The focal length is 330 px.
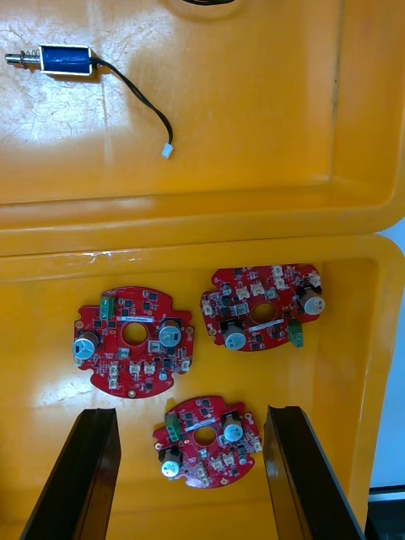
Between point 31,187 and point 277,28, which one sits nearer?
point 277,28

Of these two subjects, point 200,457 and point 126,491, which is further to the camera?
point 126,491

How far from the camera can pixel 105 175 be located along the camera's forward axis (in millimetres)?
226

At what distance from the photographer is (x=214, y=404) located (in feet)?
0.939

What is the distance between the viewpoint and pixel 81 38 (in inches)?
7.89

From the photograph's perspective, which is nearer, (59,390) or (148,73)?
(148,73)

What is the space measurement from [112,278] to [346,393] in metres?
0.188

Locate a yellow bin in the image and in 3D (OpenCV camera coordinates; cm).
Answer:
[338, 380], at (10.7, 8.8, 24.4)

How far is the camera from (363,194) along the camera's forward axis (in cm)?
19.4

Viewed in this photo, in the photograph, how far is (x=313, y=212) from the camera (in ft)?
0.574

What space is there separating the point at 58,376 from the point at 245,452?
0.176 metres

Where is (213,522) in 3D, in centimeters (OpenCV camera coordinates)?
(1.8, 25.1, 31.5)

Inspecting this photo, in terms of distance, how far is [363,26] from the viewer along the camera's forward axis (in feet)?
0.610

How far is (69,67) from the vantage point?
194mm

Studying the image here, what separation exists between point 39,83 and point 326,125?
0.620ft

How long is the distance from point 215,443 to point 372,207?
0.775 ft

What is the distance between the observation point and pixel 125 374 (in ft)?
0.847

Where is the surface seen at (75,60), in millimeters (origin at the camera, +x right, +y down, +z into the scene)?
(-70, -119, 193)
